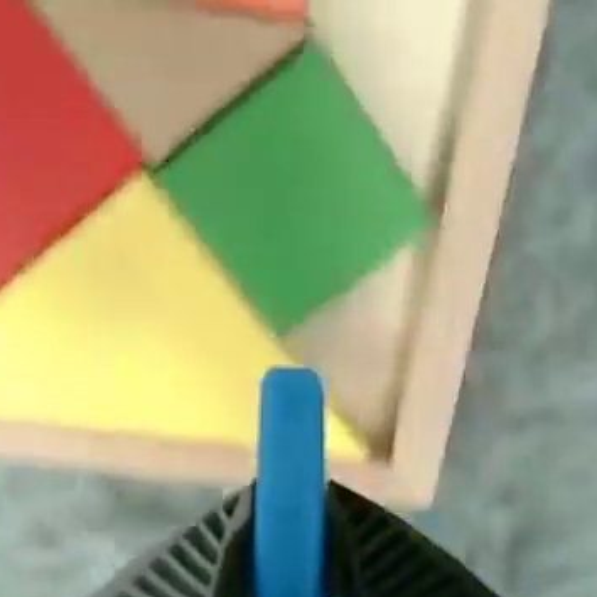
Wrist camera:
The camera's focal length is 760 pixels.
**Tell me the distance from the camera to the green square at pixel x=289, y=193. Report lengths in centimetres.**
13.8cm

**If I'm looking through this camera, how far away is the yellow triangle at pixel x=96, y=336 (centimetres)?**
14.9cm

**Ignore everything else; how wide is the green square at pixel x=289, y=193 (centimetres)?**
3.7cm

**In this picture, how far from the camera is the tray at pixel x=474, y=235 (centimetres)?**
14.1cm

